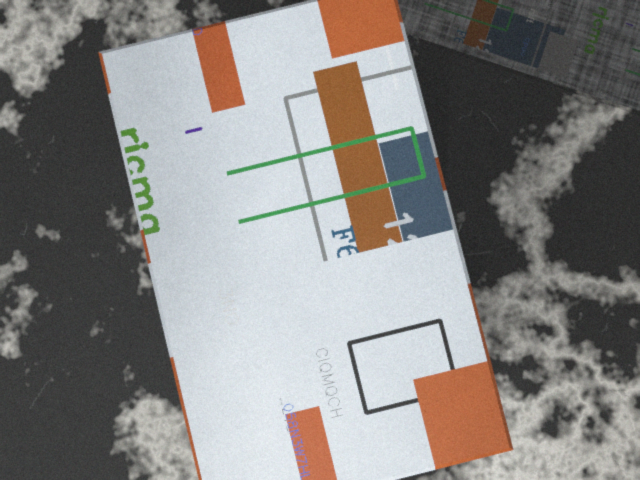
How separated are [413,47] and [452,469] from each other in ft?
0.48

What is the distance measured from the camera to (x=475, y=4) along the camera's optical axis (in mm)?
1240

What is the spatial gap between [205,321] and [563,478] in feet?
0.62

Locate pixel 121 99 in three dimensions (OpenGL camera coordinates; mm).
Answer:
(-41, 29, -214)

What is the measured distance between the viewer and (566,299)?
358 mm

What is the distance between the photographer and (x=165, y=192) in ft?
0.70

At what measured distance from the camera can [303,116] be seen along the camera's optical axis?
0.21 m

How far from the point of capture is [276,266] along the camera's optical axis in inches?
8.30

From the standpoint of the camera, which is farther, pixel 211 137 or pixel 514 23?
pixel 514 23

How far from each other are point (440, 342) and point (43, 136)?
20.4 centimetres

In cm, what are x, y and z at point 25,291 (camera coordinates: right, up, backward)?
(-10.1, -1.8, -36.0)

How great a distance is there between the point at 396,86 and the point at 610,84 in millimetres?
1079

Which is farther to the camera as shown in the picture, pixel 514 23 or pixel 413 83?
pixel 514 23

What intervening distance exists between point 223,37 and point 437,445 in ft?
0.31

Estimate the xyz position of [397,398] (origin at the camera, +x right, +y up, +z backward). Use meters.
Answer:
(0.015, -0.032, -0.209)

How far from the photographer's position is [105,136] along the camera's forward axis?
364mm

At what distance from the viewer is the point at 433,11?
1.24m

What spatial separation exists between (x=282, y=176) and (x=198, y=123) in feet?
0.07

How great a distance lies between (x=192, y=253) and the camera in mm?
211

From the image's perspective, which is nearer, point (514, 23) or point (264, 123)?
point (264, 123)

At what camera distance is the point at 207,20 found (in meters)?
0.37
